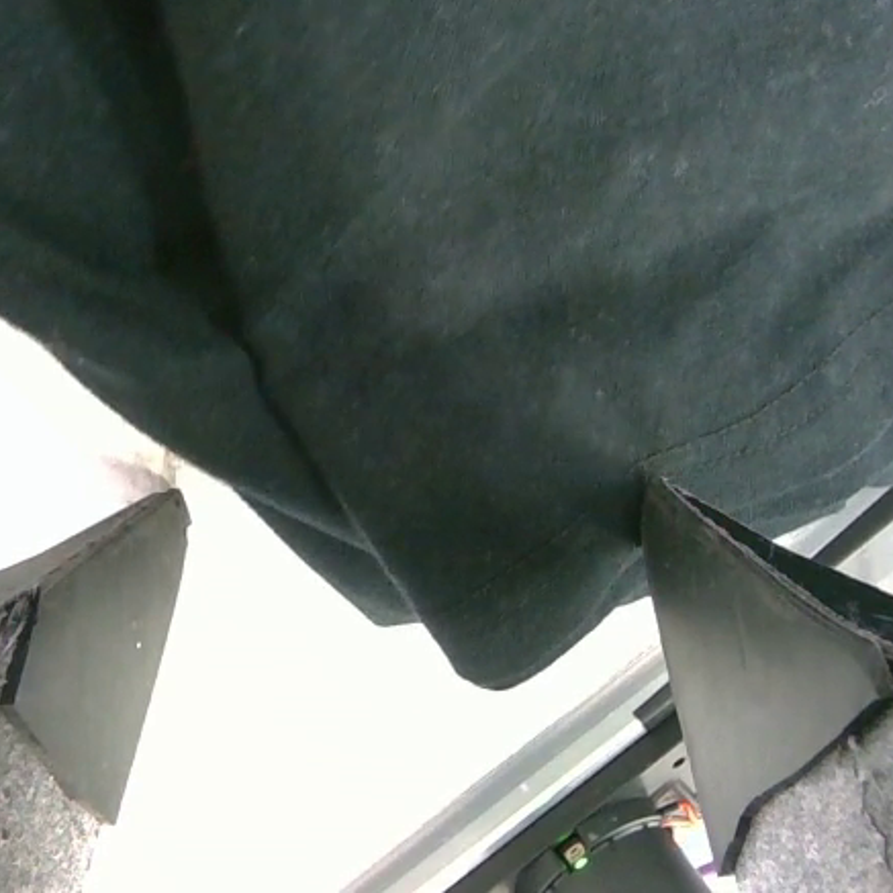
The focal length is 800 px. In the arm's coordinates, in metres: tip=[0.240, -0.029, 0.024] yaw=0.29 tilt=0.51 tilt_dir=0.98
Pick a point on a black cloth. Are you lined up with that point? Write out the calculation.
Black cloth: pixel (538, 213)
Where the gripper would land: (407, 505)
Offset right in the picture ~ 0.014 m
Offset up in the picture ~ 0.058 m
Picture right, in the arm's axes = (cos(yaw), sin(yaw)) = (cos(0.29), sin(0.29)) = (0.958, 0.286)
Picture up, in the arm's axes = (-sin(yaw), cos(yaw)) = (-0.286, 0.958)
Move = offset right * picture right + offset up * picture up = 0.014 * (0.958, 0.286) + 0.058 * (-0.286, 0.958) = (-0.003, 0.060) m
Target = tip + move = (0.240, -0.029) + (-0.003, 0.060) = (0.237, 0.031) m
Length of the move = sqrt((-0.003)**2 + 0.060**2) = 0.060 m
Lined up (within 0.02 m)? 0.060 >= 0.02, so no
